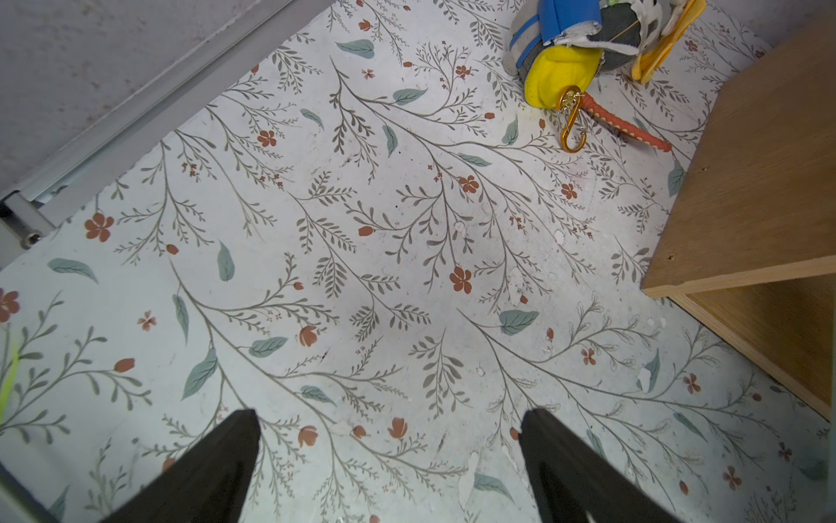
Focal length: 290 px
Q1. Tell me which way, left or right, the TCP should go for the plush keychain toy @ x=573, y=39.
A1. right

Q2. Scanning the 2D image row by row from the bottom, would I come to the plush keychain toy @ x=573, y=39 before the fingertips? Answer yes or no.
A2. no

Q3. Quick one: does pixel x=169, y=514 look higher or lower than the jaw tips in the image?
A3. lower

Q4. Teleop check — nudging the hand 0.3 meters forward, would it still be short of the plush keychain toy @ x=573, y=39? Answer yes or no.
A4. no

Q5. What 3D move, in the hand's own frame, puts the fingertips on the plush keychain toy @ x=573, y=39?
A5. 0.129 meters right, 0.126 meters up, 0.197 meters forward

